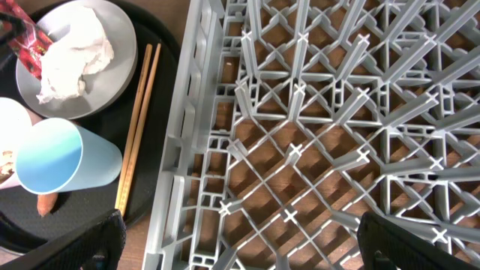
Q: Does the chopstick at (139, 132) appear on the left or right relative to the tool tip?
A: left
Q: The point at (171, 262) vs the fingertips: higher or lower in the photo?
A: lower
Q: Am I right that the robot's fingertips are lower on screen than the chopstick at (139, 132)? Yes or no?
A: yes
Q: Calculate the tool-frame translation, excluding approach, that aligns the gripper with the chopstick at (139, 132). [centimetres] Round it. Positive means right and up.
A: [-13, -6]
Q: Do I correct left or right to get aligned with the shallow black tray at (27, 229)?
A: left
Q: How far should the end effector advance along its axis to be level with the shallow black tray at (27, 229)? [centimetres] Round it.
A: 17
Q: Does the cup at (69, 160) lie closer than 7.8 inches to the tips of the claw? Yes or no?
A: no
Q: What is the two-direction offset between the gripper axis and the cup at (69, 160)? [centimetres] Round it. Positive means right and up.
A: [-21, -9]
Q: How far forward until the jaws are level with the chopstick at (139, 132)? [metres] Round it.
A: 0.22
